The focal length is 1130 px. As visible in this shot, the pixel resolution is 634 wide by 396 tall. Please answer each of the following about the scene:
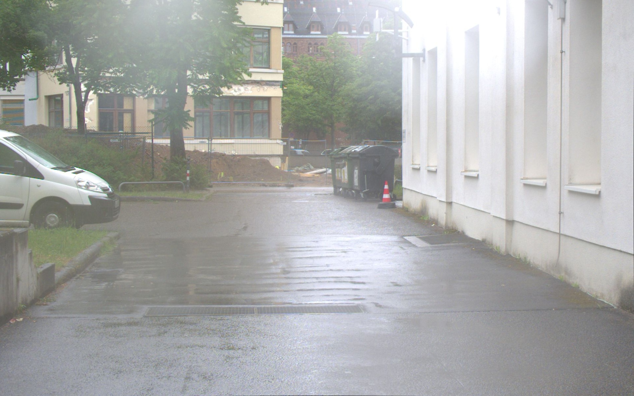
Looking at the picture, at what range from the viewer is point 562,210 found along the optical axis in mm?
12956

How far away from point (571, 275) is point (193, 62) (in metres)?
23.3

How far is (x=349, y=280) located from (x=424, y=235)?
17.6 ft

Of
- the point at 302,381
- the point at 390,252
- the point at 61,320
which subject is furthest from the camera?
the point at 390,252

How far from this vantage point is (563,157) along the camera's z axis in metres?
12.9

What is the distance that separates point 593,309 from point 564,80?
10.1 ft

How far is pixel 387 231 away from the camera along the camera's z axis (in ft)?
63.8

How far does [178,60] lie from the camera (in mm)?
37395

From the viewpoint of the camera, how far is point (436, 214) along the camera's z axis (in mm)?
22145

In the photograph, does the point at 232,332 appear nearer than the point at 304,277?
Yes

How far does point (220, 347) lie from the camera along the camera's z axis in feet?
29.0

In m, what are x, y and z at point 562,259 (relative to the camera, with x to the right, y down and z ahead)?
(2.85, 0.75, 13.02)

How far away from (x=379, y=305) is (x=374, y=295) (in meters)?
0.63

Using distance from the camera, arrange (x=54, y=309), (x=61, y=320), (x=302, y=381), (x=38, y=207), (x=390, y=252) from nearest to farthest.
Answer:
(x=302, y=381), (x=61, y=320), (x=54, y=309), (x=390, y=252), (x=38, y=207)

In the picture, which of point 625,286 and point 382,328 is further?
point 625,286

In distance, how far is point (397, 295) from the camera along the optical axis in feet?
39.6

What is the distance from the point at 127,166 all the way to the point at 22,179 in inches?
662

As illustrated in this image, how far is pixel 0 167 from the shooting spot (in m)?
19.1

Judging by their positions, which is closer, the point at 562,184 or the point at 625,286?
the point at 625,286

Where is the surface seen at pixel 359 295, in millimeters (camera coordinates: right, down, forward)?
(483, 1081, 12158)

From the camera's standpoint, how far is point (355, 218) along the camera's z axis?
2279cm

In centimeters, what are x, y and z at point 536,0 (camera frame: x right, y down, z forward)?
(277, -241, 1413)

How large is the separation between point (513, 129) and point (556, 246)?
7.50 ft
